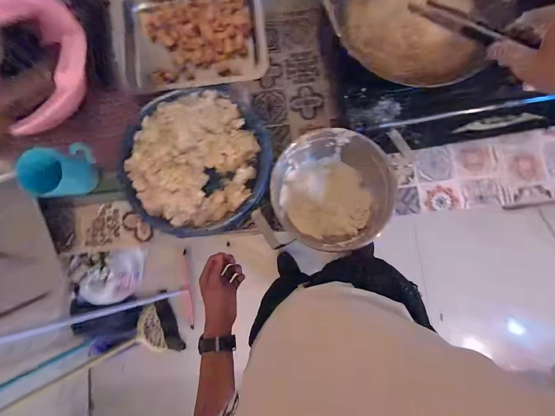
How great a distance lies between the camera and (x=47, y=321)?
1.287m

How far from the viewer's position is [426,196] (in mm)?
687

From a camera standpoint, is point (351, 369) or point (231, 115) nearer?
point (351, 369)

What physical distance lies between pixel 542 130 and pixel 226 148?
0.786 m

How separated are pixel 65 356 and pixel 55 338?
0.108m

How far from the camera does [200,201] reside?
57.2 centimetres

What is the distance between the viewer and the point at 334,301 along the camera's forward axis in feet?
1.273

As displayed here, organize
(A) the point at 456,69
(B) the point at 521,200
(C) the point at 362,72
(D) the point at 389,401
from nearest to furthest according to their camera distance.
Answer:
(D) the point at 389,401 → (A) the point at 456,69 → (C) the point at 362,72 → (B) the point at 521,200

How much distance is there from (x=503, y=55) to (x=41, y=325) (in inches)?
71.38

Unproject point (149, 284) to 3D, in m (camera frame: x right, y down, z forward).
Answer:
(-0.687, 0.411, 1.456)

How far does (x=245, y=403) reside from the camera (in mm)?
344

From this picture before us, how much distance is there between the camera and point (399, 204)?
687mm

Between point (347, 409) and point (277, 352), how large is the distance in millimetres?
109

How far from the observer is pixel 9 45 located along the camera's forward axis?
0.467m

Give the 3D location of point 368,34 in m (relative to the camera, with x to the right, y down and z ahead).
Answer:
(0.184, -0.349, 0.548)

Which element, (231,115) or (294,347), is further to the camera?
(231,115)

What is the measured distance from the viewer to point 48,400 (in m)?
1.154

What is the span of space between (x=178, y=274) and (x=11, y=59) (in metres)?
1.210

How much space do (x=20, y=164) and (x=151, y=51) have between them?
1.236 feet

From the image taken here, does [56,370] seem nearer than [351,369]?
No

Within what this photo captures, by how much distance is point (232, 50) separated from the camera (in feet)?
2.095

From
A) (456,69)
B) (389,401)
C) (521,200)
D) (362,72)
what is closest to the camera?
(389,401)

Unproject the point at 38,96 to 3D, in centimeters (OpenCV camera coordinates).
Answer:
(-47.5, -22.1, 54.0)
